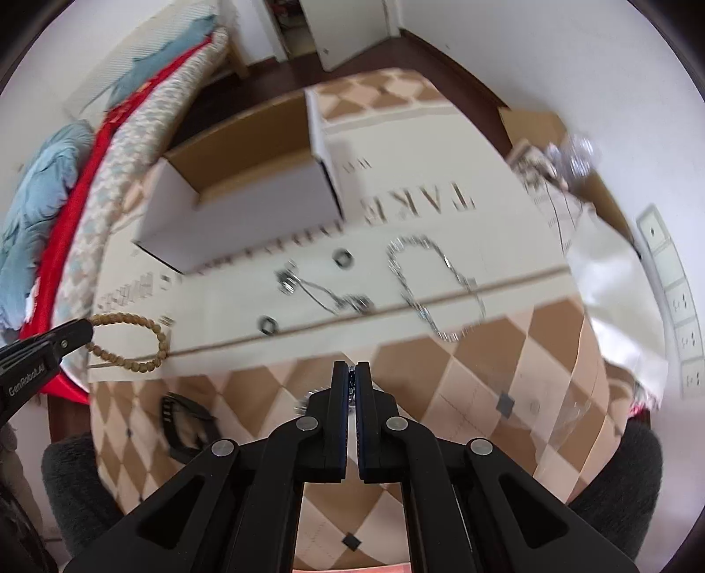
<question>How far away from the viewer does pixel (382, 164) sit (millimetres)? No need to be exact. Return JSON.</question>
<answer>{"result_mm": 240}</answer>
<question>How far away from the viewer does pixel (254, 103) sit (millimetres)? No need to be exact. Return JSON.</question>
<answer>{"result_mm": 1177}</answer>
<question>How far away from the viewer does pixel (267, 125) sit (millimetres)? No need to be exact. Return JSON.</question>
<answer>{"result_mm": 229}</answer>
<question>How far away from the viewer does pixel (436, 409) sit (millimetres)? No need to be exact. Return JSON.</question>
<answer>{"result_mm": 164}</answer>
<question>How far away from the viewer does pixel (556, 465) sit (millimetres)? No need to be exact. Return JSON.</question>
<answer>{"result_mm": 128}</answer>
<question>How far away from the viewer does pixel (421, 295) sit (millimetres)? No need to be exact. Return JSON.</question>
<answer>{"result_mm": 192}</answer>
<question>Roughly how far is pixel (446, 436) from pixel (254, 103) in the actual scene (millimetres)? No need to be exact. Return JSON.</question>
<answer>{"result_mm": 1693}</answer>
